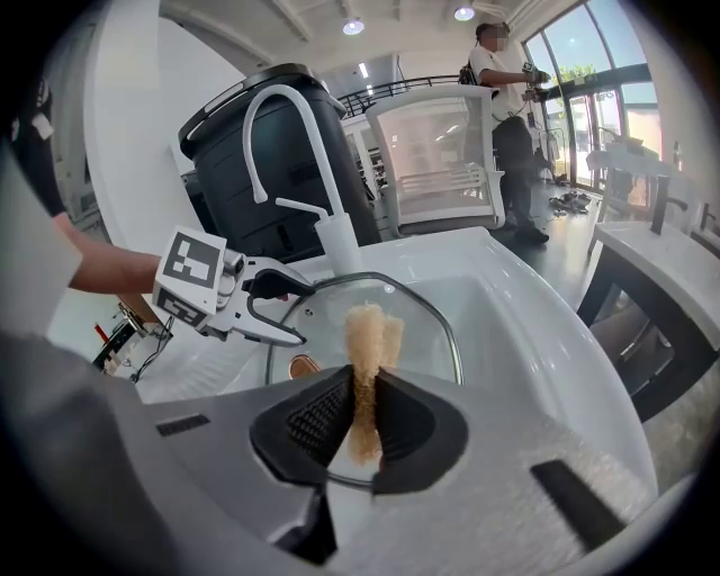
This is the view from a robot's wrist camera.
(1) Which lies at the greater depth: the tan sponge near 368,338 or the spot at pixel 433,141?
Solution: The spot at pixel 433,141 is further.
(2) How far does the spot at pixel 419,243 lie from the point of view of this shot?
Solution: 30.5cm or so.
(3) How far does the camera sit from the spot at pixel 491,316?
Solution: It's roughly 17.5cm from the lens.
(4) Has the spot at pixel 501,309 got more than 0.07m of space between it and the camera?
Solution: Yep.
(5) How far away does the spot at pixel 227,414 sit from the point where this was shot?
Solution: Depth: 3.9cm.
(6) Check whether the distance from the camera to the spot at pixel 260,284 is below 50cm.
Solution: Yep.
